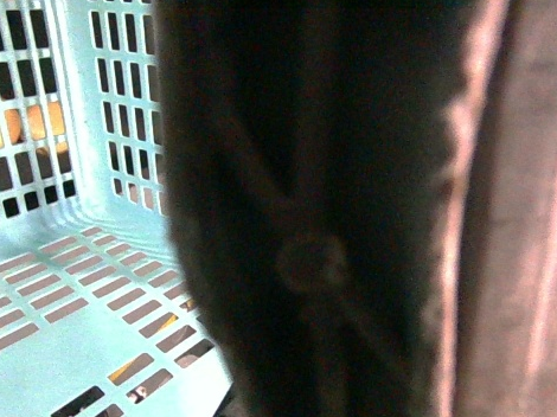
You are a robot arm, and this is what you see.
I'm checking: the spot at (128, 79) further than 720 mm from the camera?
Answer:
no
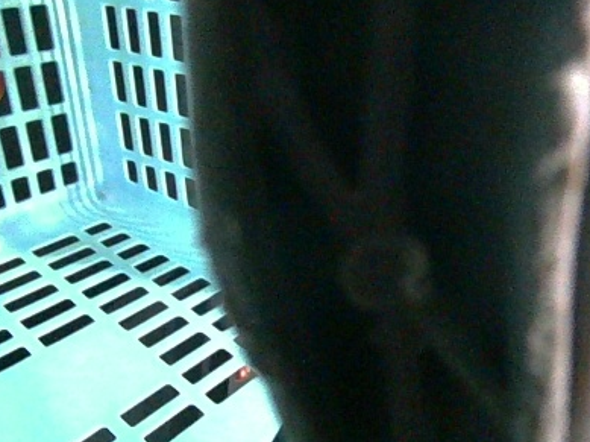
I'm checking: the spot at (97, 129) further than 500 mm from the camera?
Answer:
no
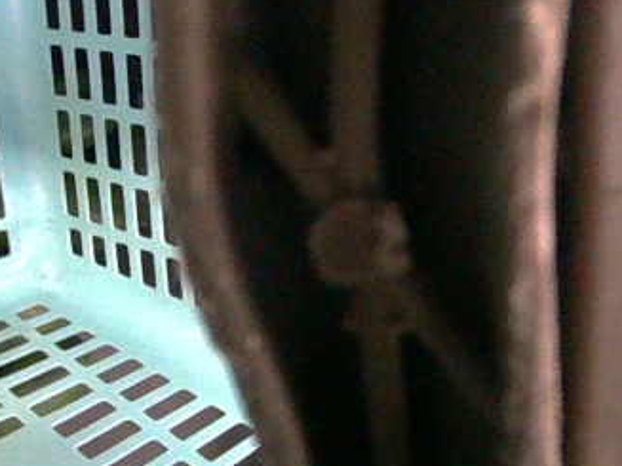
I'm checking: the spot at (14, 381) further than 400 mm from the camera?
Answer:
no
